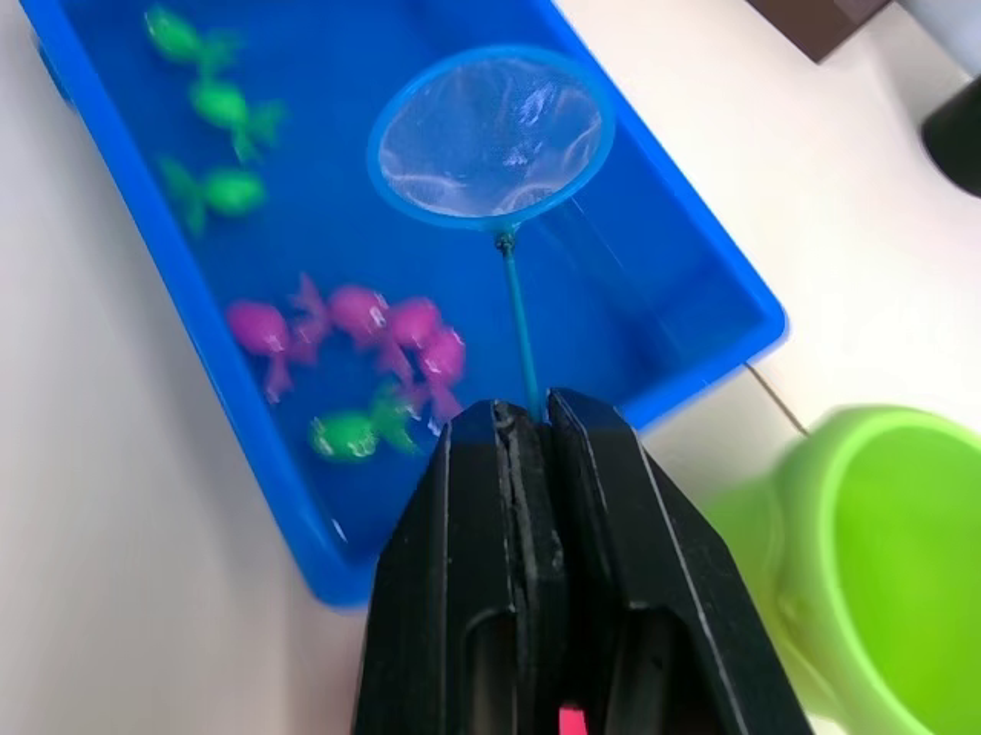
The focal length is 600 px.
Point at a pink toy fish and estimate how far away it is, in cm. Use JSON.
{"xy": [261, 329], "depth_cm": 22.0}
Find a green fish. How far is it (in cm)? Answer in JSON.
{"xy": [219, 103], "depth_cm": 24.7}
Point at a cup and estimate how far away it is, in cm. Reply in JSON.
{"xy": [822, 524], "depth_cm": 15.9}
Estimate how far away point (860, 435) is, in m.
0.174
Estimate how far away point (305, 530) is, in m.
0.163
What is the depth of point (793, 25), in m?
0.410
